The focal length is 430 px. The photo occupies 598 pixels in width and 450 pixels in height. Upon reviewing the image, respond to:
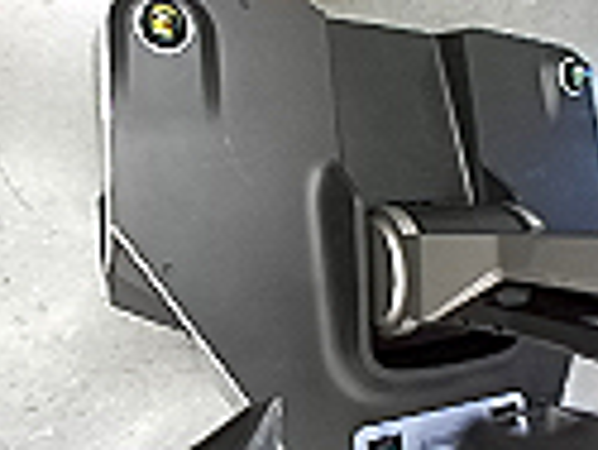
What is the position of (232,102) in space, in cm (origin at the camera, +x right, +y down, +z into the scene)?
(-6.6, -12.2, 44.3)

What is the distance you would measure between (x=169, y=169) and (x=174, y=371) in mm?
418

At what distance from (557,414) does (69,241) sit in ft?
2.272

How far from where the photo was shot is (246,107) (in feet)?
1.463

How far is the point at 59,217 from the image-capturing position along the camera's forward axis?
0.685 metres

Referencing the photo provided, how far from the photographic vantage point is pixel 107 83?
1.358 ft

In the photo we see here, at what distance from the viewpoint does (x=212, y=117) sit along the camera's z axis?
1.432ft

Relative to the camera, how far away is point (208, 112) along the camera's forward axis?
43.6cm

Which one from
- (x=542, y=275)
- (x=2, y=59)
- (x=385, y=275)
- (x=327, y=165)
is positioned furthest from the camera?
(x=2, y=59)

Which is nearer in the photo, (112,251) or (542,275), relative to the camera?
(542,275)

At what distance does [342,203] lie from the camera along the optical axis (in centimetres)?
42.9

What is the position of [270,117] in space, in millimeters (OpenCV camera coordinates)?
(-28, -111, 451)

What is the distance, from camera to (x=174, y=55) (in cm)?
43.0

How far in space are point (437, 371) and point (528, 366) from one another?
155 millimetres

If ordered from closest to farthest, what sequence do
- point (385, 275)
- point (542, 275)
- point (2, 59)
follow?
point (542, 275) < point (385, 275) < point (2, 59)

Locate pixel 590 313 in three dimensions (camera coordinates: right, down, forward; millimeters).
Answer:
(199, 61, 279)

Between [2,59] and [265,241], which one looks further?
[2,59]

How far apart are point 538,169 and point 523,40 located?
18.6 cm

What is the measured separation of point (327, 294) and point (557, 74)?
46.4 centimetres

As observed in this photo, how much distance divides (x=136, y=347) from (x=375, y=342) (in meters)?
0.415

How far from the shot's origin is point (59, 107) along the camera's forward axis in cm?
68.4

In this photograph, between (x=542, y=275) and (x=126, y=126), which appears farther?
(x=126, y=126)

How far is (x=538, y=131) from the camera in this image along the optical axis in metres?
0.564
